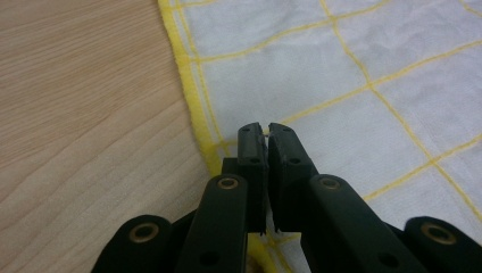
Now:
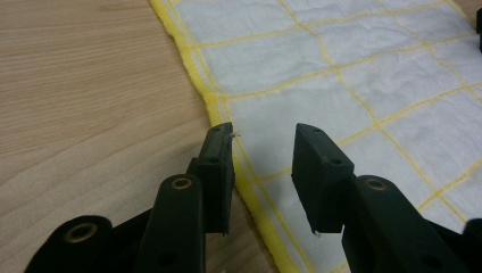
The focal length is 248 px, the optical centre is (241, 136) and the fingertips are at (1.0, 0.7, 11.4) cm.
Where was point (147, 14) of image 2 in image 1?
out of view
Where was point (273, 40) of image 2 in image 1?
out of view
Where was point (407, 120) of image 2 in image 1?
[409, 78]
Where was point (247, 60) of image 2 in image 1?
[231, 19]
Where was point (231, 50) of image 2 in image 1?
[216, 9]
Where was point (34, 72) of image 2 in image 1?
[19, 75]
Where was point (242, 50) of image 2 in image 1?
[228, 9]
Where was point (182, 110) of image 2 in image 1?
[173, 88]
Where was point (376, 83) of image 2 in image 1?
[378, 37]
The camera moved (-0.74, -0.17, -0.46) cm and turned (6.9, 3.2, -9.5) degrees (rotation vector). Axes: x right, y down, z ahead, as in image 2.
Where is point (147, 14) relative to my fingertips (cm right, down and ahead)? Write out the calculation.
Match in image 1: out of view, so can't triangulate
Depth by eye ≈ 16.7 cm
Right of the camera = (x − centre x) × depth / focal length = (147 − 241) × 16.7 / 248 = -6.3 cm
Down from the camera = (y − centre y) × depth / focal length = (14 − 136) × 16.7 / 248 = -8.2 cm
From the fingertips = (right, down, depth) − fingertips = (-6.3, -8.2, 16.7) − (1.0, 0.7, 11.4) = (-7.3, -8.9, 5.3) cm
Is that point where the fingertips would close? no
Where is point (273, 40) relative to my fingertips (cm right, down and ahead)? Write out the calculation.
Match in image 1: out of view, so can't triangulate
Depth by eye ≈ 17.4 cm
Right of the camera = (x − centre x) × depth / focal length = (273 − 241) × 17.4 / 248 = 2.2 cm
Down from the camera = (y − centre y) × depth / focal length = (40 − 136) × 17.4 / 248 = -6.7 cm
From the fingertips = (right, down, depth) − fingertips = (2.2, -6.7, 17.4) − (1.0, 0.7, 11.4) = (1.2, -7.4, 6.0) cm
Is that point where the fingertips would close? no
